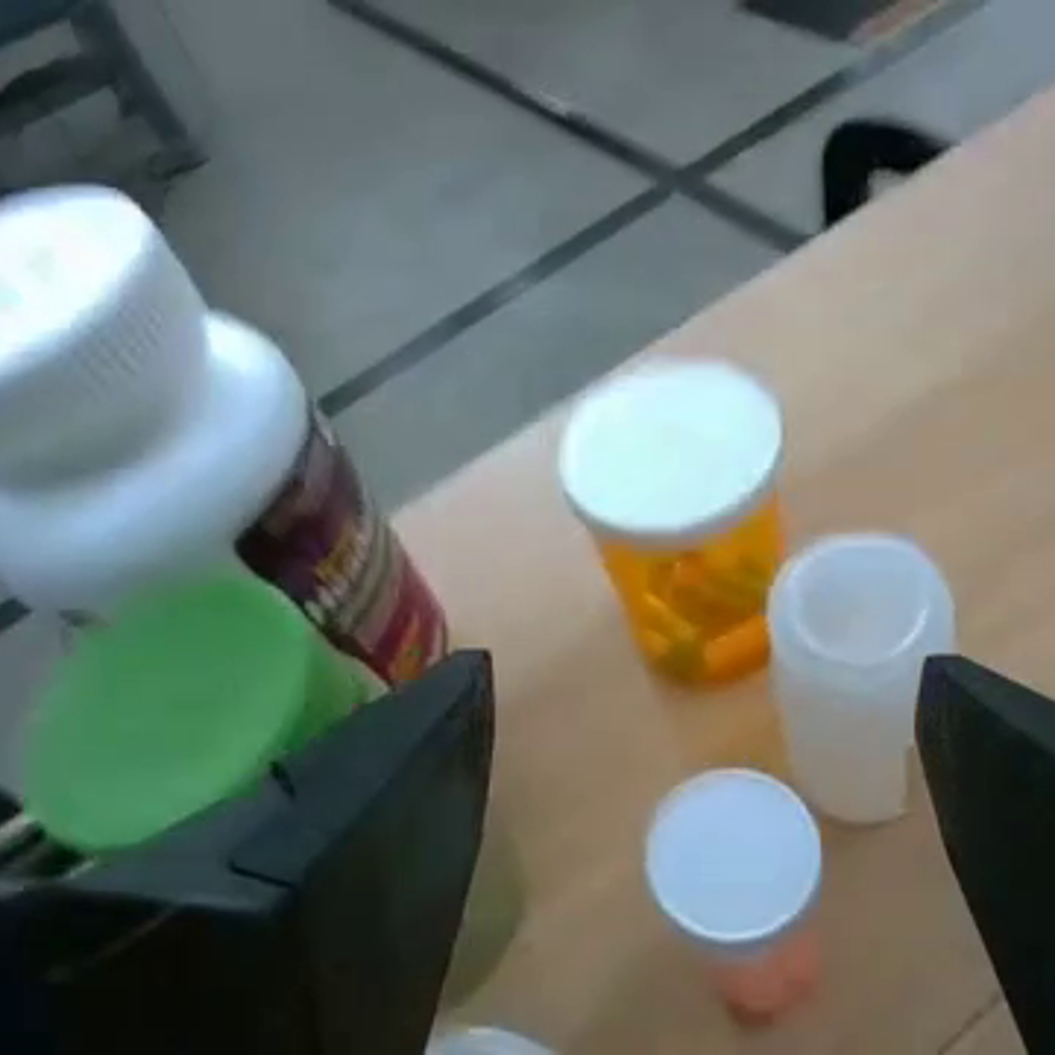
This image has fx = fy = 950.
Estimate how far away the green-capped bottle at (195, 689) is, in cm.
12.1
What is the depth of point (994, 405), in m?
0.265
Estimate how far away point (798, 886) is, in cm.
14.1
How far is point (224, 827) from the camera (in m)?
0.065
